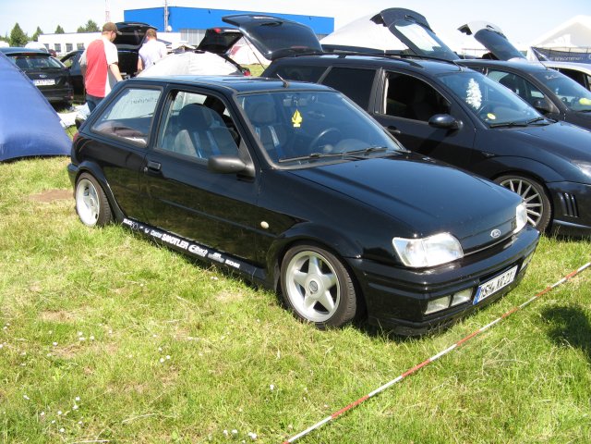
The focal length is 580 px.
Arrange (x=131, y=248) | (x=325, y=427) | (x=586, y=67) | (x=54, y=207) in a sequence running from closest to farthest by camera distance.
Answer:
1. (x=325, y=427)
2. (x=131, y=248)
3. (x=54, y=207)
4. (x=586, y=67)

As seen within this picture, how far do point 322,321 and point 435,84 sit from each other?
3268mm

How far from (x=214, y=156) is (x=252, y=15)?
575 centimetres

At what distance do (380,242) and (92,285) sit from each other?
2.21 metres

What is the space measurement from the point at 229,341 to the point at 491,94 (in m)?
4.13

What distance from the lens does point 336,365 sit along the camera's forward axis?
3156 millimetres

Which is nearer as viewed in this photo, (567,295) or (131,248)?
(567,295)

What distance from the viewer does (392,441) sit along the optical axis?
8.47 feet

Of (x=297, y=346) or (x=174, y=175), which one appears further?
(x=174, y=175)

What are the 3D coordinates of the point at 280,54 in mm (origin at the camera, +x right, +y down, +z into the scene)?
(-205, -2256, 7746)

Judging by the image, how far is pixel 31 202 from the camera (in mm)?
6301

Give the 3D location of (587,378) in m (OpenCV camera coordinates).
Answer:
(1.55, 0.83, 3.04)

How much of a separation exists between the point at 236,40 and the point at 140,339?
8823mm

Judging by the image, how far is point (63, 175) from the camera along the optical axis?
7449 mm

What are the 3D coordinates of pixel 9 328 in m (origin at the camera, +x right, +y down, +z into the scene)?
(-1.76, 0.66, 3.54)

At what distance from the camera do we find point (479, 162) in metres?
5.48

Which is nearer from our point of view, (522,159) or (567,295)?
(567,295)

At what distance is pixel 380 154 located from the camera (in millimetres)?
4203

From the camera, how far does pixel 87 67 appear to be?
8422 millimetres

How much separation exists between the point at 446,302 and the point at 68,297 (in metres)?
2.53

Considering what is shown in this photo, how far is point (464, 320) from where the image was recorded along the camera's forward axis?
144 inches

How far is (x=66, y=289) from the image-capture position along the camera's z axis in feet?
13.4

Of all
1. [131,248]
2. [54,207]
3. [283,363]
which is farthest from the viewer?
[54,207]
